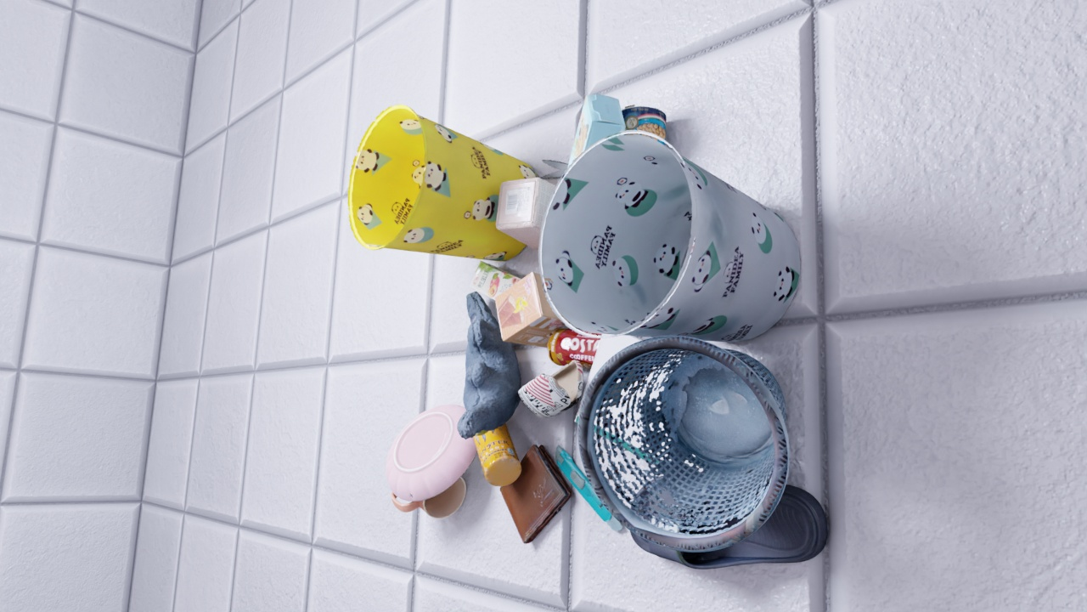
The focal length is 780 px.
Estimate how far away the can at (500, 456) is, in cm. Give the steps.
Opposite edges: (488, 430), (507, 486)
Physical size ≈ 9.4 cm
Apparent size = √((507 − 488)² + (486 − 430)²) = 59 px
Distance from the camera = focal length × physical size / apparent size = 780 × 9.4 / 59 = 124.3 cm
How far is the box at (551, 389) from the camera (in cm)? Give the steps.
Opposite edges: (522, 402), (584, 369)
Physical size ≈ 10.4 cm
Apparent size = √((584 − 522)² + (402 − 369)²) = 70 px
Distance from the camera = focal length × physical size / apparent size = 780 × 10.4 / 70 = 115.9 cm
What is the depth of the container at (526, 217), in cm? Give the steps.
Opposite edges: (552, 179), (531, 248)
Physical size ≈ 11.3 cm
Apparent size = √((552 − 531)² + (248 − 179)²) = 72 px
Distance from the camera = focal length × physical size / apparent size = 780 × 11.3 / 72 = 122.4 cm
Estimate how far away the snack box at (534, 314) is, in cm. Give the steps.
Opposite edges: (513, 283), (545, 345)
Physical size ≈ 10.9 cm
Apparent size = √((545 − 513)² + (345 − 283)²) = 70 px
Distance from the camera = focal length × physical size / apparent size = 780 × 10.9 / 70 = 121.5 cm
